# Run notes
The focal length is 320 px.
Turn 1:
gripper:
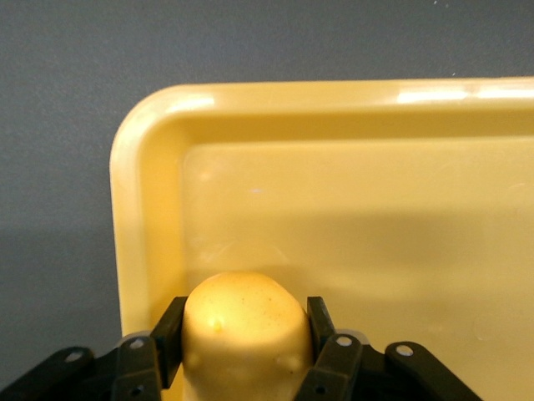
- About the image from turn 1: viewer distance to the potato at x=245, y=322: 129 millimeters
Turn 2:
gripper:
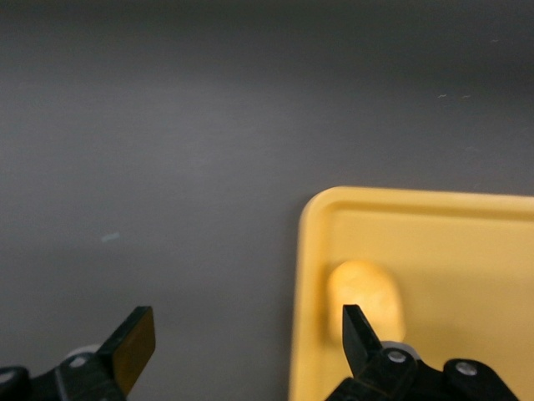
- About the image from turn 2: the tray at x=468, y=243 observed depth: 329 millimeters
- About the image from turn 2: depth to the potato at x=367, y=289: 305 millimeters
